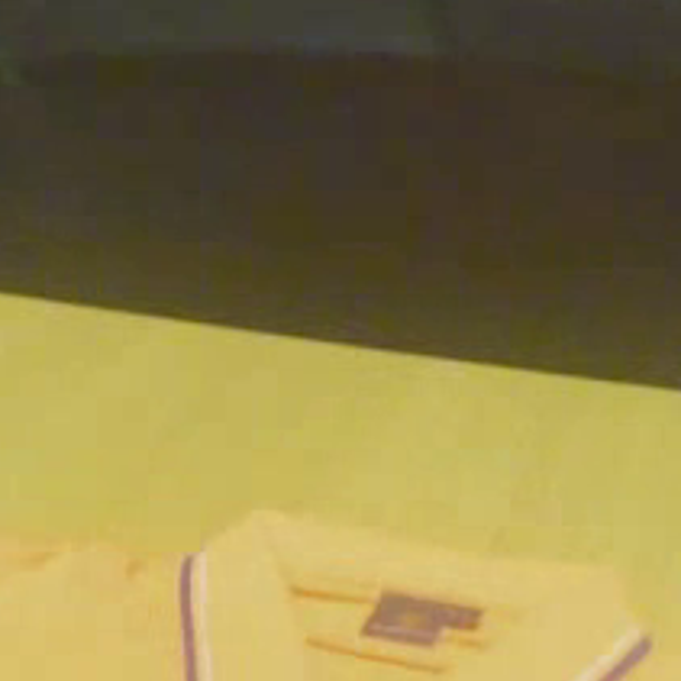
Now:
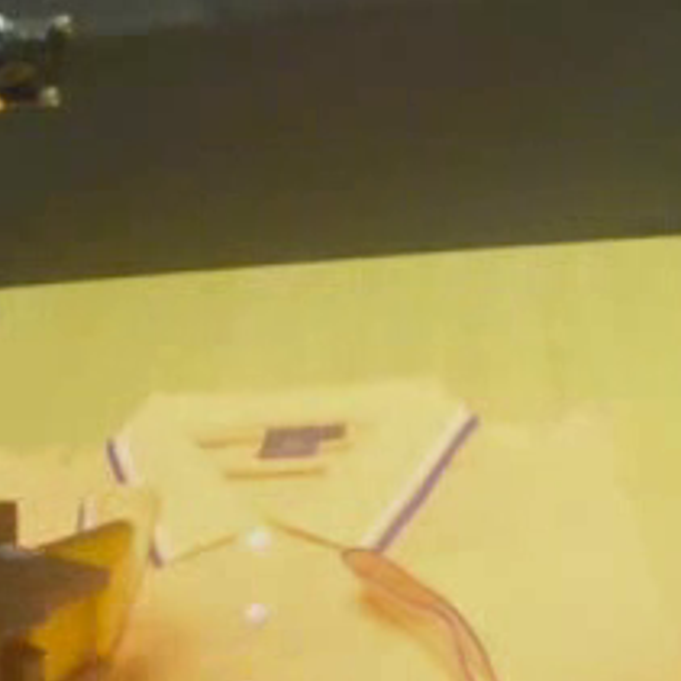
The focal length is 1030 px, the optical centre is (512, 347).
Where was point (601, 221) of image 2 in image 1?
out of view
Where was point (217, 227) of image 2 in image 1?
[402, 303]
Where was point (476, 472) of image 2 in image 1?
out of view
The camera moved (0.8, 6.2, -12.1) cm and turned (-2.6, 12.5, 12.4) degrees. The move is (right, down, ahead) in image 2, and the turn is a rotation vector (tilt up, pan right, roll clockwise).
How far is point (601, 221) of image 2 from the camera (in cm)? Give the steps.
Match in image 1: out of view, so can't triangulate
Depth ≈ 65.2 cm
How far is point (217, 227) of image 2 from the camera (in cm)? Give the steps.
Match in image 1: (402, 303)
Lens distortion: too large to triangulate
Depth ≈ 64.0 cm
